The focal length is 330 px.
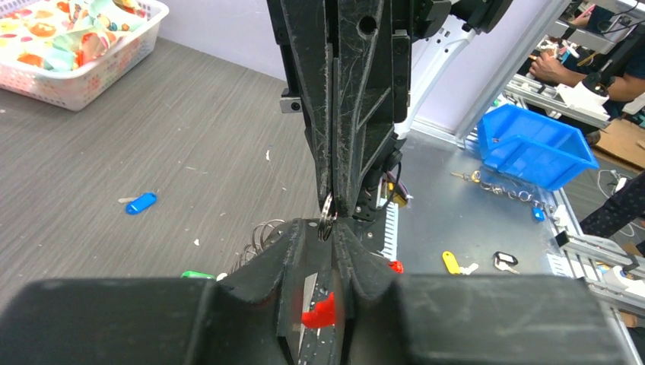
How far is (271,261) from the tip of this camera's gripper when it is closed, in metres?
0.059

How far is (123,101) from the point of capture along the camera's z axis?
2.136ft

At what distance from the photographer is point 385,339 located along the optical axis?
0.134ft

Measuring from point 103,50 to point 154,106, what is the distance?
142mm

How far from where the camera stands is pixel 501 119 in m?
0.877

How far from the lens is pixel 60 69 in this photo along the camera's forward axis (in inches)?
20.04

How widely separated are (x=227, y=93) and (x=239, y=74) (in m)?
0.089

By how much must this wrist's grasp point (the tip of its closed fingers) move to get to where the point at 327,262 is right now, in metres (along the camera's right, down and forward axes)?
(0.011, 0.109, 0.384)

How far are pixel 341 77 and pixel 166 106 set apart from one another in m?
0.638

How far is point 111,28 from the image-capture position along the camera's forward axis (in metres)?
0.605

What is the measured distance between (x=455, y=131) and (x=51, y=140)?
89.3cm

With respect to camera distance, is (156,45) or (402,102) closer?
(402,102)

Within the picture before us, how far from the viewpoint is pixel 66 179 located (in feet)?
1.664

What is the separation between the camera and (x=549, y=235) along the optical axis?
724mm

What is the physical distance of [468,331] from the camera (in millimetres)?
31

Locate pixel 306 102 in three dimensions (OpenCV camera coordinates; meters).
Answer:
(-0.007, -0.037, 0.147)

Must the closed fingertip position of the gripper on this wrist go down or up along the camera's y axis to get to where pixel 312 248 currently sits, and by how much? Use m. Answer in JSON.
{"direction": "down", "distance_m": 0.087}

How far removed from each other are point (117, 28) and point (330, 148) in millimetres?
678

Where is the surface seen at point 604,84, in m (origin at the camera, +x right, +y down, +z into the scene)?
(1.027, -0.366, 1.184)

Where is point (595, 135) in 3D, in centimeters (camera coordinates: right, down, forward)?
(114.5, -20.5, 136.3)

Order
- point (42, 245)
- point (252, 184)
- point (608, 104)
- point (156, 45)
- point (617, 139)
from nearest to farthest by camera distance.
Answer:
point (42, 245)
point (252, 184)
point (156, 45)
point (608, 104)
point (617, 139)

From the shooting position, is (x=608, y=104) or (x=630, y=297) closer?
(x=630, y=297)

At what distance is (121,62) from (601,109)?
153.1cm

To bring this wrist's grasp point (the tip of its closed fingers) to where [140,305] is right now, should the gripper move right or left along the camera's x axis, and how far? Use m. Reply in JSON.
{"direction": "left", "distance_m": 0.016}

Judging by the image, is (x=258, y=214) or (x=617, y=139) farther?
(x=617, y=139)

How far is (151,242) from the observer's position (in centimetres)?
47.8

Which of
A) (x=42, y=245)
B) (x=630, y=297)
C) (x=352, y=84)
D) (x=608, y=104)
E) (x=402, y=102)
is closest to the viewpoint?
(x=352, y=84)
